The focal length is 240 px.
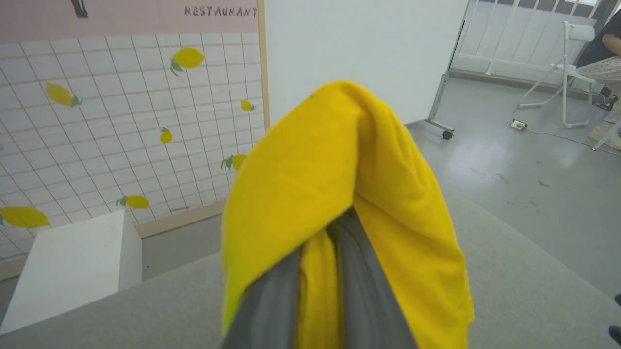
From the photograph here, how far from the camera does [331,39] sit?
0.944 meters

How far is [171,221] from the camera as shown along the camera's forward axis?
80.1 cm

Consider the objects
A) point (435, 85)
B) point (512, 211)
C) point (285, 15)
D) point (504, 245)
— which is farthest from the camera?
point (435, 85)

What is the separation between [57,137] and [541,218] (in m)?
1.707

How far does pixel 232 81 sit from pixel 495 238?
2.335 ft

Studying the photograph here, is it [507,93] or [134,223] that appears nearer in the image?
[134,223]

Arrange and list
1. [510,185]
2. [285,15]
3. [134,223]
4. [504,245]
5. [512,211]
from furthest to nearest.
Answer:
[510,185], [512,211], [285,15], [134,223], [504,245]

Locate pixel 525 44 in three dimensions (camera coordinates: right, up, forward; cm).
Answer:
(228.9, 129.0, 239.7)

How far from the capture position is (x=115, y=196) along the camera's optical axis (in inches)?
26.02

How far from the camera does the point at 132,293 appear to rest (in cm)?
30.6

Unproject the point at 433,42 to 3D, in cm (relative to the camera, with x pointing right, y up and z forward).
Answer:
(65.5, 65.6, 123.6)

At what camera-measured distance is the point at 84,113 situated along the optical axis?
52.8cm

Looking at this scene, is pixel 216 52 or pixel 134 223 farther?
pixel 134 223

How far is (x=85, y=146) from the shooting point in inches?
22.12

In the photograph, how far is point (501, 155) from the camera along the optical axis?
4.620ft

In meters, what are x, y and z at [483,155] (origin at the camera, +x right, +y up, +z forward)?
(1.050, 0.063, 1.400)

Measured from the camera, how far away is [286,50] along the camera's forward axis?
2.880 ft

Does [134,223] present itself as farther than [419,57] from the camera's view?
No

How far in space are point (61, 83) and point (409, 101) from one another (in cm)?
146.3

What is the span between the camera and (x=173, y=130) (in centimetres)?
65.1

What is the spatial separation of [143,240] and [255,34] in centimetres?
74.8

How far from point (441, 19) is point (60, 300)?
5.699 feet

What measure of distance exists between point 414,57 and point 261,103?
0.930 m
